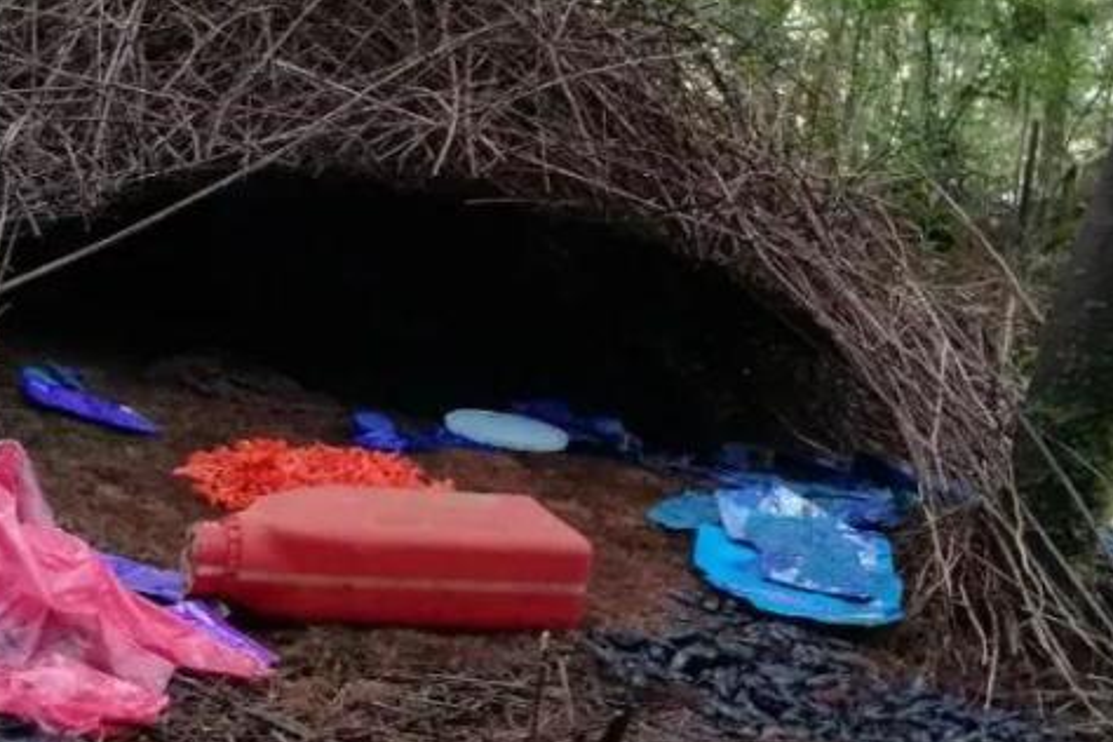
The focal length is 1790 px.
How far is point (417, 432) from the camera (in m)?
5.055
